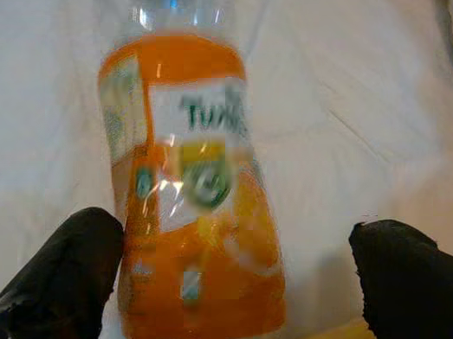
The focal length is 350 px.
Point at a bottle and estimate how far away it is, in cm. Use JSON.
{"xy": [203, 280], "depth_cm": 9.1}
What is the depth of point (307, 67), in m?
0.166
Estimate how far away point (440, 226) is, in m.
0.148
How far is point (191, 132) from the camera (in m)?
0.103
